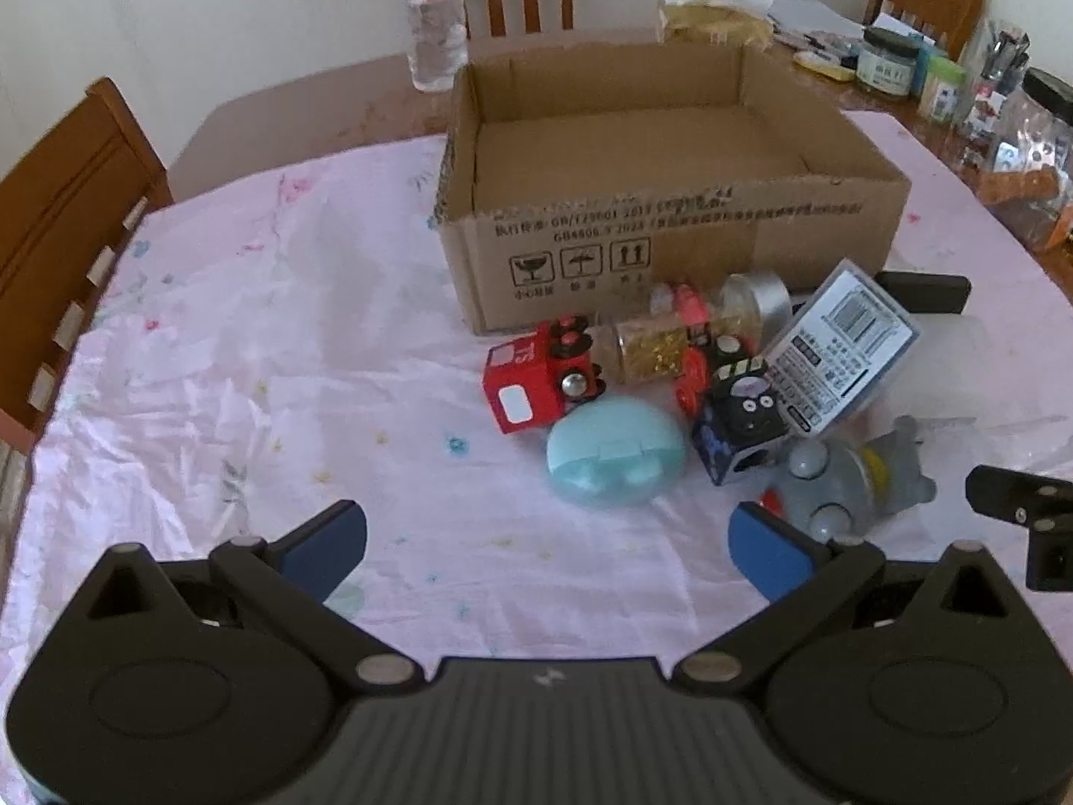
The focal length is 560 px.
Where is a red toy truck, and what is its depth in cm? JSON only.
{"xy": [537, 377], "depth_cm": 22.9}
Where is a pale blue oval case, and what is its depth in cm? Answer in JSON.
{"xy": [615, 459], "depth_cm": 22.2}
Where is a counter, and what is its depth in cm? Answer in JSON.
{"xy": [295, 106], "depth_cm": 54.3}
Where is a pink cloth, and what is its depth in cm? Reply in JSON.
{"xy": [258, 336], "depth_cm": 29.8}
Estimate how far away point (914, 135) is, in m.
0.451
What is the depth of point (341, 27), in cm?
106.4
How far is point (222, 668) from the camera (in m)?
0.052
